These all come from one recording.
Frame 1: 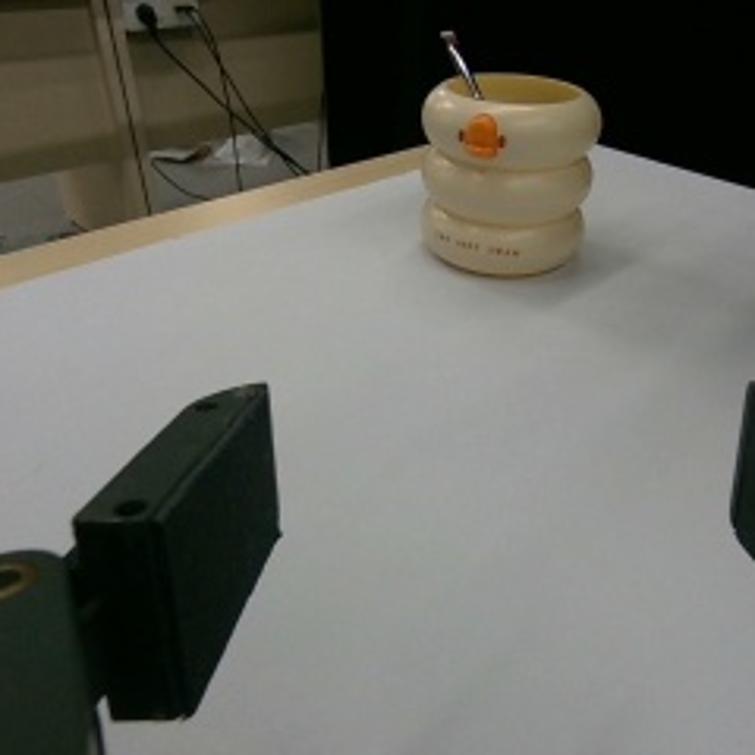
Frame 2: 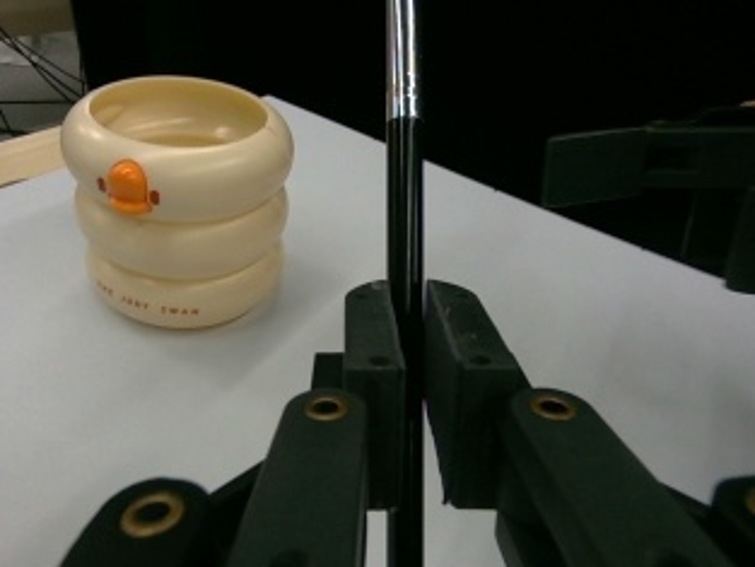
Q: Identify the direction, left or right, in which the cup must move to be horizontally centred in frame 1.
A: Left.
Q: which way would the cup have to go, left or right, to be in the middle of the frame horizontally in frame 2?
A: Right.
